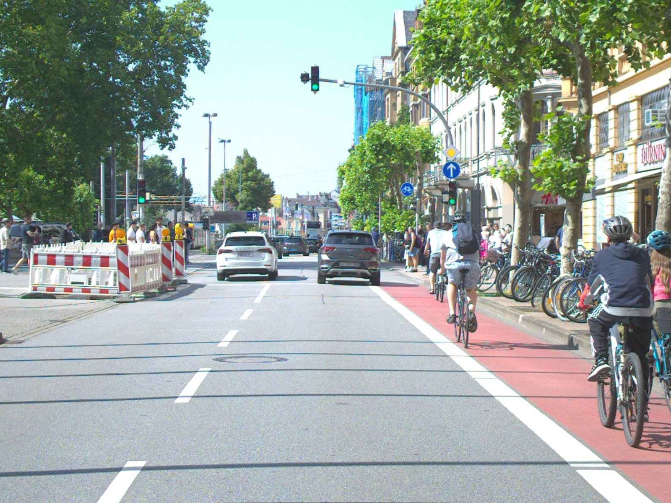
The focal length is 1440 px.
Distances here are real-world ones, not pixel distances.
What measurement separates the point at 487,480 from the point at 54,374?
7.26 m

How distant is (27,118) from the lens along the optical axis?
6173cm

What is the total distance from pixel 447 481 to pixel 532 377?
21.1 feet

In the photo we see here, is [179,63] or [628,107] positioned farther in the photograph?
[179,63]

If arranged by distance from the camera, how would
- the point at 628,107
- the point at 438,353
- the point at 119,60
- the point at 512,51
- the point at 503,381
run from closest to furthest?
the point at 503,381
the point at 438,353
the point at 512,51
the point at 628,107
the point at 119,60

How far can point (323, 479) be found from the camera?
28.7 ft

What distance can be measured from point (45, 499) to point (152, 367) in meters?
7.44

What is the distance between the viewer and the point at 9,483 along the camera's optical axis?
28.1ft

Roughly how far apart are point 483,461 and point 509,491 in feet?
3.45

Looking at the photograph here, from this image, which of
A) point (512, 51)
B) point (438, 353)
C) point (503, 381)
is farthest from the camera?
point (512, 51)

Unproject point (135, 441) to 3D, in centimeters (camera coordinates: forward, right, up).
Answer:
(1029, -143, -135)

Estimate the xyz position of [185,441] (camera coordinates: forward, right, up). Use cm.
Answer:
(1021, -107, -134)

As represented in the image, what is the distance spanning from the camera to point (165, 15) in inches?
2421

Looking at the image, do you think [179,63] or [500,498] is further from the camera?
[179,63]

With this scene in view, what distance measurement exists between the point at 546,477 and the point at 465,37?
19212 mm

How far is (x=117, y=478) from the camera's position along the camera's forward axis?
28.6ft

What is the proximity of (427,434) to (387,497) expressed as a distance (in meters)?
2.43

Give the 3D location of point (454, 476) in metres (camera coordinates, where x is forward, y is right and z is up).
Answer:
(8.86, 0.74, -1.38)

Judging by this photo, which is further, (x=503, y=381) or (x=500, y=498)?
(x=503, y=381)

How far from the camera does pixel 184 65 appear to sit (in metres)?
62.9

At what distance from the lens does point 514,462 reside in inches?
375

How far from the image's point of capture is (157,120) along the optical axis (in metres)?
60.9

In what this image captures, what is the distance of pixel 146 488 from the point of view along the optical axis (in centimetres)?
835
